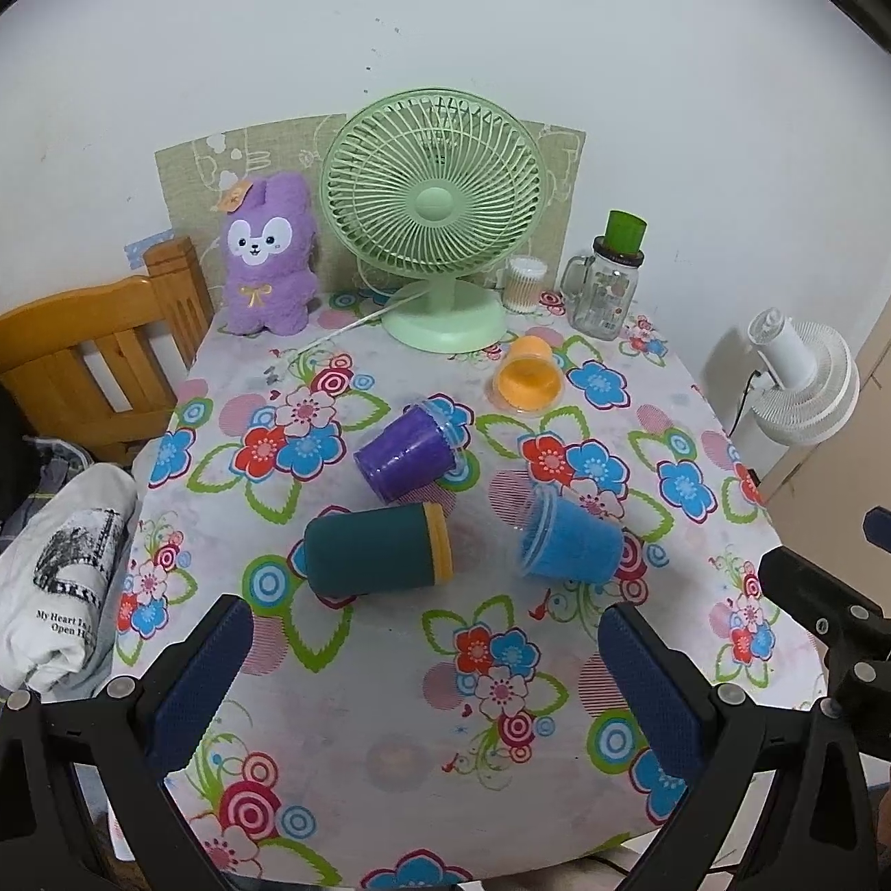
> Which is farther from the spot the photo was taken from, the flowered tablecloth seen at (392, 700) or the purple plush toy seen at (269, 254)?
purple plush toy
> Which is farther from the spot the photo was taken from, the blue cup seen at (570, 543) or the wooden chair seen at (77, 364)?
wooden chair
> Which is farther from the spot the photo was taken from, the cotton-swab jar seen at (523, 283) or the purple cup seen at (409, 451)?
cotton-swab jar
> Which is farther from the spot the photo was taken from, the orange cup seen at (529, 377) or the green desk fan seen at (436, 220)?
orange cup
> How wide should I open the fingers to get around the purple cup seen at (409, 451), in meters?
0.079
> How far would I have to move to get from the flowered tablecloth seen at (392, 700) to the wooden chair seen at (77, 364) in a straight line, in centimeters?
78.3
